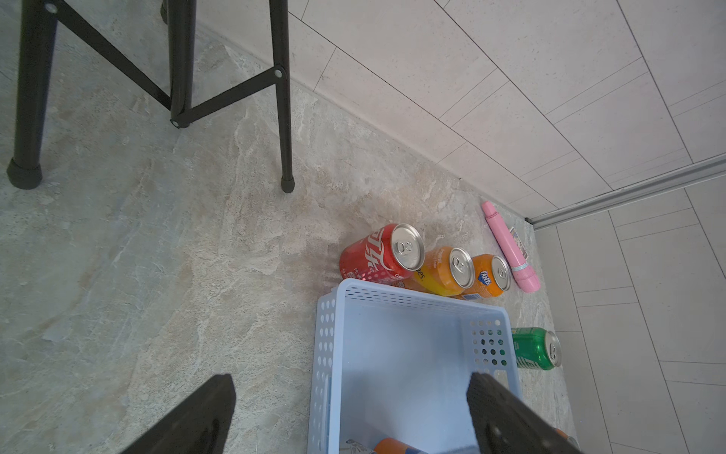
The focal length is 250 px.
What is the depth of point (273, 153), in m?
0.357
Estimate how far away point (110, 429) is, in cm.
20.6
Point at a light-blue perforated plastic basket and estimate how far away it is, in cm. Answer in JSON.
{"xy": [402, 344], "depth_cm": 38.6}
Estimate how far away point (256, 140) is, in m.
0.347
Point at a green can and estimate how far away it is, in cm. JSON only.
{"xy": [538, 350], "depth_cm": 40.7}
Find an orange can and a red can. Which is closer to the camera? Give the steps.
Orange can: at (492, 281), depth ~ 37.7 cm
Red can: at (384, 259), depth ~ 28.6 cm
Comparison: 28.6 < 37.7
Answer: red can
